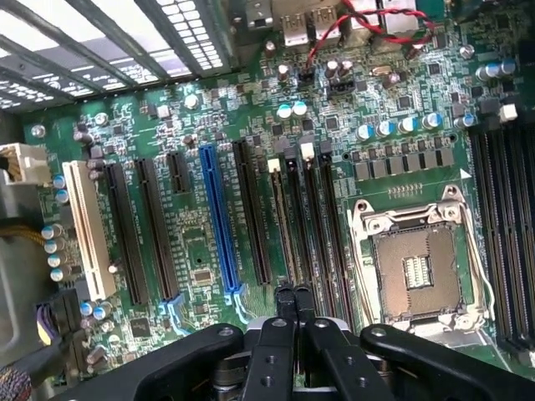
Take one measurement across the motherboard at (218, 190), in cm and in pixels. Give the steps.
Actual size ≈ 28.0 cm
Edge pixels: (39, 191), (480, 189)
Size in the image = √((480 - 39)² + (191 - 189)²) = 441 px
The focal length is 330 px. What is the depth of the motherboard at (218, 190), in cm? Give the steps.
Depth = focal length · actual size / size in the image = 330 · 28.0 / 441 = 21.0 cm
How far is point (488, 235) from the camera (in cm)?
19.9
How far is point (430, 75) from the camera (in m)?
0.199
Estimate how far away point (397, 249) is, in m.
0.204
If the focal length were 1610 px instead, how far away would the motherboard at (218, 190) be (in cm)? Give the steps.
Depth = focal length · actual size / size in the image = 1610 · 28.0 / 441 = 102.2 cm
